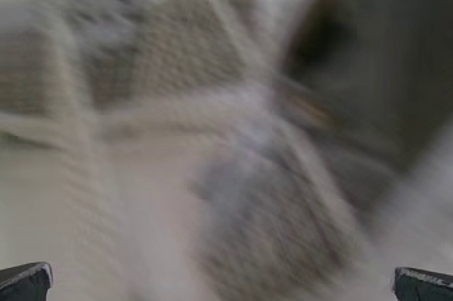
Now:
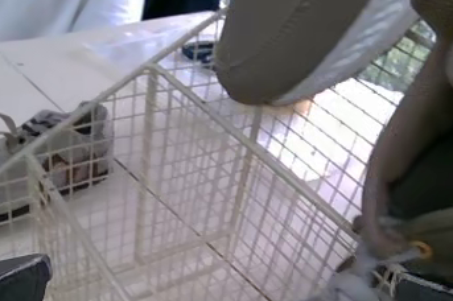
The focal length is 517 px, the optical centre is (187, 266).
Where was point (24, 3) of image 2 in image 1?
out of view
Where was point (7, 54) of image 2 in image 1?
out of view
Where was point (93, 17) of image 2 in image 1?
out of view
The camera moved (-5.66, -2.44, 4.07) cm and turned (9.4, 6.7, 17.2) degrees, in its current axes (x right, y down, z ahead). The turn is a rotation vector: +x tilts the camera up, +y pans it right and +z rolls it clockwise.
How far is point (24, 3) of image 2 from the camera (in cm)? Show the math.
Same point in image 1: out of view, so can't triangulate
Depth ≈ 81.1 cm
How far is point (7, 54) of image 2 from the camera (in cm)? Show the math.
Same point in image 1: out of view, so can't triangulate
Depth ≈ 73.6 cm
